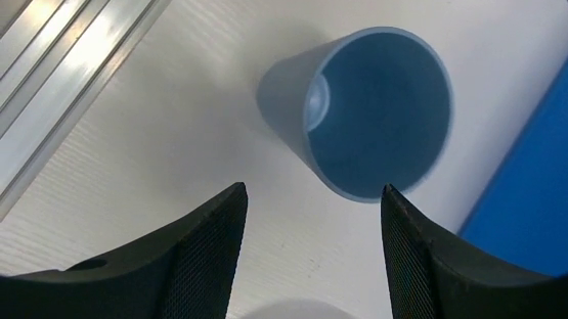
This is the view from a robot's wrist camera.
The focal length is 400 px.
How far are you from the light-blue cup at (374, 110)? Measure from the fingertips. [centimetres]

It measures 13.1 centimetres.

